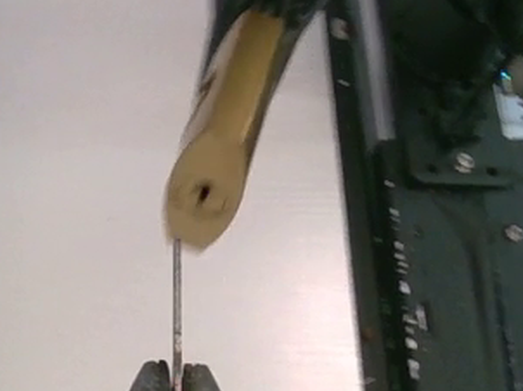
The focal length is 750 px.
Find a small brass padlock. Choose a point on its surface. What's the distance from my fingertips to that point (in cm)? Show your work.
Where the fingertips would meet: pixel (177, 378), depth: about 14.9 cm
Small brass padlock: pixel (222, 132), depth: about 15.9 cm
Ahead = object depth - fingertip depth = 15.9 - 14.9 = 1.0 cm
Right of the fingertips: about 0.9 cm
Down from the fingertips: about -5.1 cm
Distance = sqrt(ahead^2 + right^2 + down^2) = sqrt(1.0^2 + 0.9^2 + (-5.1)^2) = 5.3 cm
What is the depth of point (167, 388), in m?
0.126
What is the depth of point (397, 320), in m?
0.431
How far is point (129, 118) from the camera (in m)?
0.444
